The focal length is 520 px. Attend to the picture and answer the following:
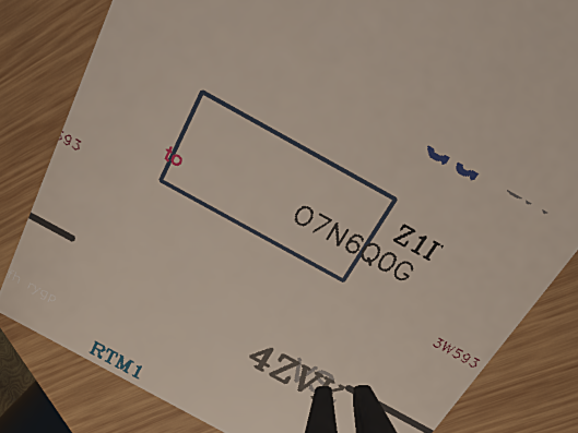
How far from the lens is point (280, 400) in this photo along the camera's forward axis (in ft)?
0.810

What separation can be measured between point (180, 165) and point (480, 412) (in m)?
0.174

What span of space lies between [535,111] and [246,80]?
112 mm

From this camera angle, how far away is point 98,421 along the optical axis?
0.264 m

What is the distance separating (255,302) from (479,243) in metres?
0.099

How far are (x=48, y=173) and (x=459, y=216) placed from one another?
17.6 centimetres

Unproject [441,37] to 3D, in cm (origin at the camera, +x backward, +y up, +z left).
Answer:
(-19.2, 6.7, -5.7)

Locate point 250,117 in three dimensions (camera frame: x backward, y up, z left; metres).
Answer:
(-0.209, 0.040, 0.015)

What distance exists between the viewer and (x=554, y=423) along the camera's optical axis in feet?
0.767

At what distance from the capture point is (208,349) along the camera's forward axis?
0.798 feet

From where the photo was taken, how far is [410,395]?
238 millimetres

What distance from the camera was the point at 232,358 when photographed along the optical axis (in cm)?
24.3

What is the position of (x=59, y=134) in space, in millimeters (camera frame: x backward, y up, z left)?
(-221, 35, 98)

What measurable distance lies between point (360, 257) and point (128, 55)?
12.7 cm

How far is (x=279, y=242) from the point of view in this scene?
0.733 feet

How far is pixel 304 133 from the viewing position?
0.683 ft

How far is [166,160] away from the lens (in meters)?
0.218
